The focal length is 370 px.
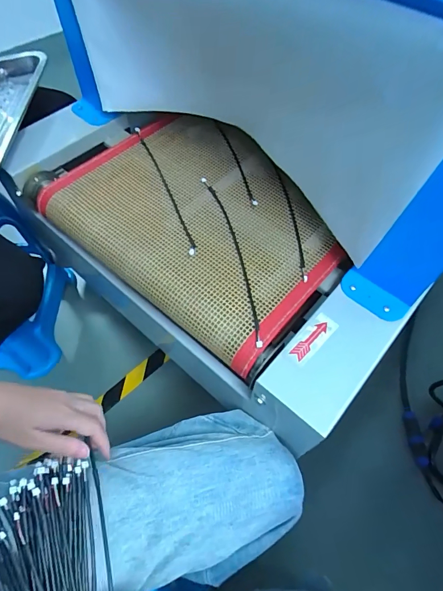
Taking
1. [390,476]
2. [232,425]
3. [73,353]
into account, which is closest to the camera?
[232,425]

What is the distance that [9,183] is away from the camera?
0.547 meters

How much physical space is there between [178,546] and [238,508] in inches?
2.72

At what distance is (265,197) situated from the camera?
20.83 inches

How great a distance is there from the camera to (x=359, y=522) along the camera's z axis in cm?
92.5

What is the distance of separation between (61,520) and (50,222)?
16.15 inches

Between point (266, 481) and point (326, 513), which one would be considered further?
point (326, 513)

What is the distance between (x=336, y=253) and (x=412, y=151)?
0.177 meters

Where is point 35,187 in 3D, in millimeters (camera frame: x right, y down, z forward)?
(-278, -162, 545)

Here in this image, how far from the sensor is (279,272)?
462 mm

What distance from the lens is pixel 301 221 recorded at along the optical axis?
1.689ft

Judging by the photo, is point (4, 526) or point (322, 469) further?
point (322, 469)

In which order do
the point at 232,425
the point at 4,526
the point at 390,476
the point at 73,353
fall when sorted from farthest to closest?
the point at 73,353 > the point at 390,476 > the point at 232,425 > the point at 4,526

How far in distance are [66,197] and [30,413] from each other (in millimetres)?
309

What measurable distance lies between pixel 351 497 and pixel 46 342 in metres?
0.896

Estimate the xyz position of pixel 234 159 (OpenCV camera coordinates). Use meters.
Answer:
(0.020, -0.215, 0.579)

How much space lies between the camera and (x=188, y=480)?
1.239ft

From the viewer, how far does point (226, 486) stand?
37.8 cm

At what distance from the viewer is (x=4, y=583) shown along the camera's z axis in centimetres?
32.4

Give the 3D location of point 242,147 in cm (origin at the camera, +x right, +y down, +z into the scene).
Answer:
(3.3, -23.5, 57.9)

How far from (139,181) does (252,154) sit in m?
0.183

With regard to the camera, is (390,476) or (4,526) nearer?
(4,526)

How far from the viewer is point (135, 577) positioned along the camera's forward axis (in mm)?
348
